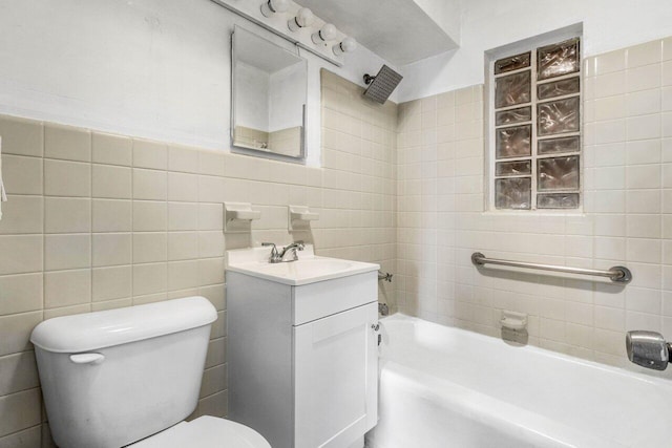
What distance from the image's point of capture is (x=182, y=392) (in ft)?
3.66

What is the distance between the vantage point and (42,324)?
989 millimetres

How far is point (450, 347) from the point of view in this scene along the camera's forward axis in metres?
2.10

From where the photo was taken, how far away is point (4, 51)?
962 millimetres

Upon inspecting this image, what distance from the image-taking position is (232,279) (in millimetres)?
1439

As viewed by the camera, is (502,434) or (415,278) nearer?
(502,434)

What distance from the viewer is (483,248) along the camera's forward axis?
2.09 meters

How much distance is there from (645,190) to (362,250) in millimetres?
1490

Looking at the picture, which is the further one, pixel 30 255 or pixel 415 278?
pixel 415 278

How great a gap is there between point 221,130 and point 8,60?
26.6 inches

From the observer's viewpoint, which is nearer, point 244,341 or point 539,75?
point 244,341

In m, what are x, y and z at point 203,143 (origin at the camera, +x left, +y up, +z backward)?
(0.57, 0.35, -1.40)

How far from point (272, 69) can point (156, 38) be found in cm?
55

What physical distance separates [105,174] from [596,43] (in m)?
2.34

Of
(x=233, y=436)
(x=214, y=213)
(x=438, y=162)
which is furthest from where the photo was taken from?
(x=438, y=162)

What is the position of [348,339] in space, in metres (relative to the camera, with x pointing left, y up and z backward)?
(-0.05, -0.48, -1.36)

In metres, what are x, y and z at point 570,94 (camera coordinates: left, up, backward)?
(-1.32, 0.73, -1.84)

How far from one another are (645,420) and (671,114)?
1.38 m

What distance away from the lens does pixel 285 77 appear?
5.64 ft

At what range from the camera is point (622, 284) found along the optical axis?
1633mm

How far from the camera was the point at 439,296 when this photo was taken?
89.8 inches

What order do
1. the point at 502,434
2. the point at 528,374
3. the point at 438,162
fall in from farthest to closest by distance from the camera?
1. the point at 438,162
2. the point at 528,374
3. the point at 502,434

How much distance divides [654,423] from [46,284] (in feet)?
7.87
